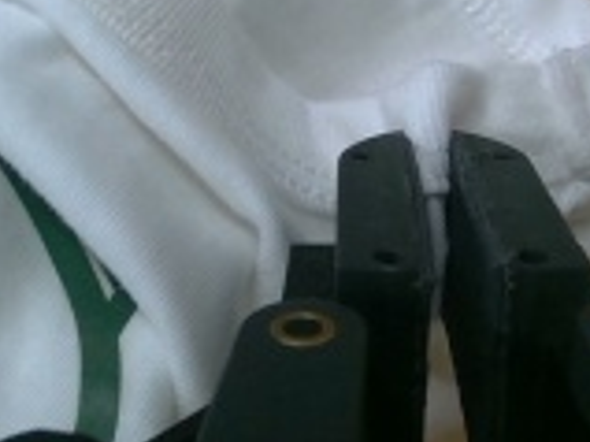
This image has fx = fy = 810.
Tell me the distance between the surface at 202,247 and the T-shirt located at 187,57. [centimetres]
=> 2.7cm
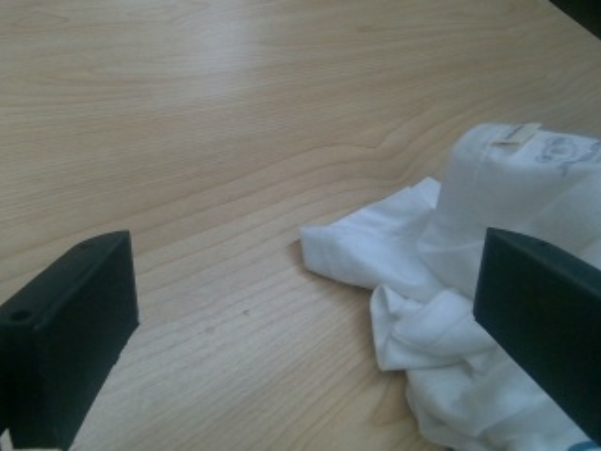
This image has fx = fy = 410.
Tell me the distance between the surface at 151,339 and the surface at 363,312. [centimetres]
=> 9.7cm
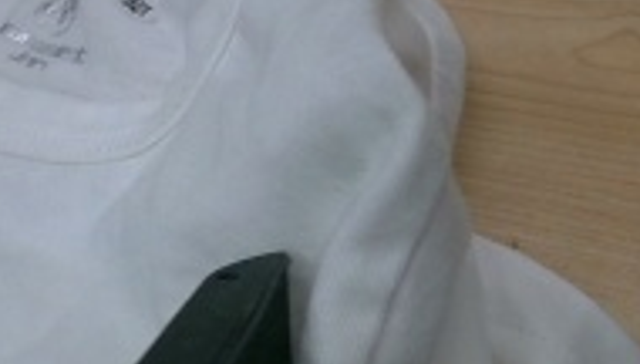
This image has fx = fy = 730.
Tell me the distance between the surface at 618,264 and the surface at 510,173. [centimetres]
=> 2.7cm
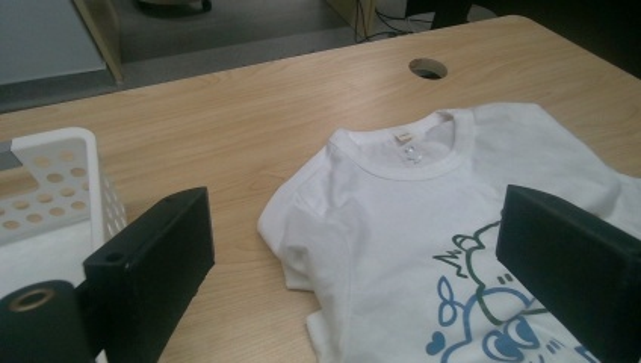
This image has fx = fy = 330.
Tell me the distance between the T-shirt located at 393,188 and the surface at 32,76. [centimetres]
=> 146.7cm
